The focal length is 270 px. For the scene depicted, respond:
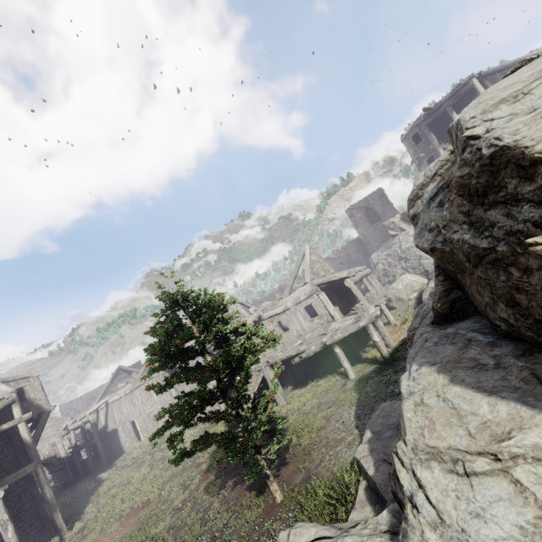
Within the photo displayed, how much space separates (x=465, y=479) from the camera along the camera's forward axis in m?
3.48

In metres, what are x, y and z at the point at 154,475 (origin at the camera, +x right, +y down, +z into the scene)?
(-7.40, 12.99, 17.22)

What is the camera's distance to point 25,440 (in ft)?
52.5

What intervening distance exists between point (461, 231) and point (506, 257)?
832mm

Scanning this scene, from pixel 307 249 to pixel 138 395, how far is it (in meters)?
21.8

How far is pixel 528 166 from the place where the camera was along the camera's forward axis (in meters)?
2.69

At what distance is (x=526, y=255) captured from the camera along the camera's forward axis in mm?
2955

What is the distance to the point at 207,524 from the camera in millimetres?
9359

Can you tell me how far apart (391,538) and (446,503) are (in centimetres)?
143

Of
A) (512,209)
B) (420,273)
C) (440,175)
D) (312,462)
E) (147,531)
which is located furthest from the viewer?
(420,273)

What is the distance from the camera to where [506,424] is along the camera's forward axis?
136 inches

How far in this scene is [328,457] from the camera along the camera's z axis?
935 centimetres

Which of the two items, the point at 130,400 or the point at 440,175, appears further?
the point at 130,400

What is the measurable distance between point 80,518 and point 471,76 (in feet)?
138

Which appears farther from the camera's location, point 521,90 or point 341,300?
point 341,300

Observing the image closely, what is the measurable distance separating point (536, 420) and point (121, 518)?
1843 cm

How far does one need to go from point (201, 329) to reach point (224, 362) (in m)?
1.59

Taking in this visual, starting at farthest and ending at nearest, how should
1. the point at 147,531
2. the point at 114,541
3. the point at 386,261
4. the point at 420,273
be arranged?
the point at 386,261 > the point at 420,273 > the point at 114,541 > the point at 147,531

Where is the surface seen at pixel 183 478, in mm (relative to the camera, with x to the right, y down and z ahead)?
(-4601, 10914, 14227)

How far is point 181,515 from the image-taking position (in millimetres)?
11008

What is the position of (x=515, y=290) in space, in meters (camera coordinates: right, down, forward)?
(3.15, 0.26, 3.49)

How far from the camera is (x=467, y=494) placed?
11.2ft

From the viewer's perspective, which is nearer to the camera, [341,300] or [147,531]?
[147,531]
